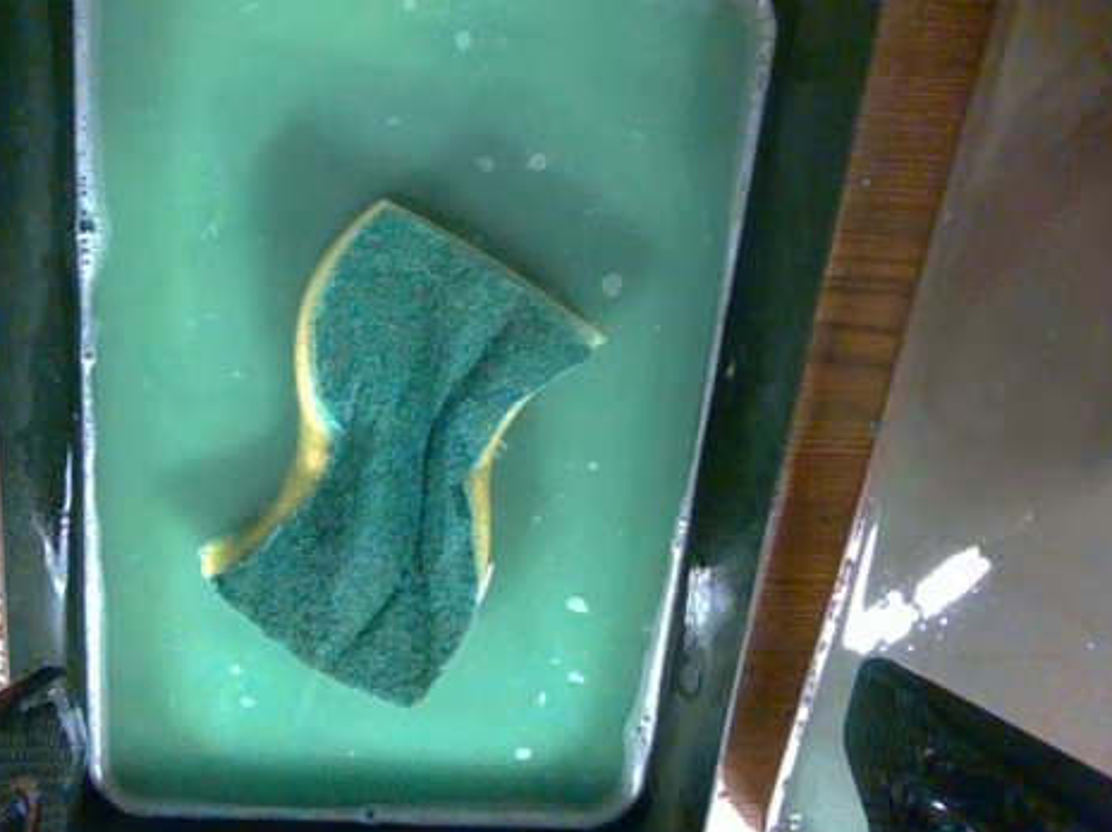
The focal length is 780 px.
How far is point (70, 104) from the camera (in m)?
0.191
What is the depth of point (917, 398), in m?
0.234
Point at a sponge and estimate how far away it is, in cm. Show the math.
Pixel: (386, 455)
Opposite edges: (295, 656), (483, 253)
Apparent size = sqrt((483 - 295)^2 + (656 - 253)^2) = 445 px
Real size ≈ 11.8 cm
Distance from the camera = focal length * real size / apparent size = 780 * 11.8 / 445 = 20.7 cm
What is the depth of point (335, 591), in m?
0.209
